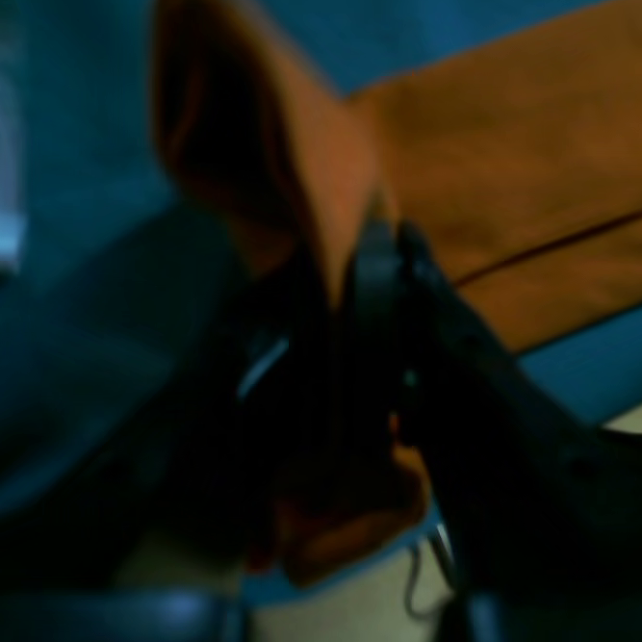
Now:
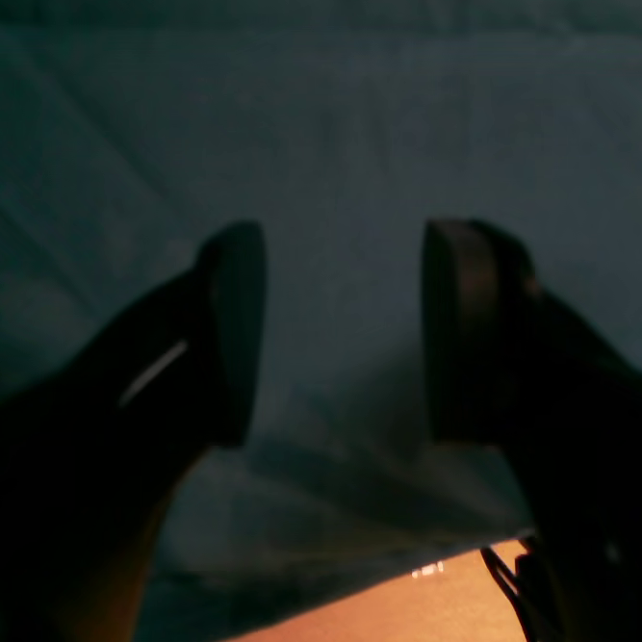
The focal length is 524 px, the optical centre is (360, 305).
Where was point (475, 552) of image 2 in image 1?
hidden
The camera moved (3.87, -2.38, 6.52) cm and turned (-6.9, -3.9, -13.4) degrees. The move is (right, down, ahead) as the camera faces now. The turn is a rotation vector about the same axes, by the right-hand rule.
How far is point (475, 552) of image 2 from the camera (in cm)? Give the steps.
In image 1: hidden, so can't triangulate
Depth ~ 18.6 cm
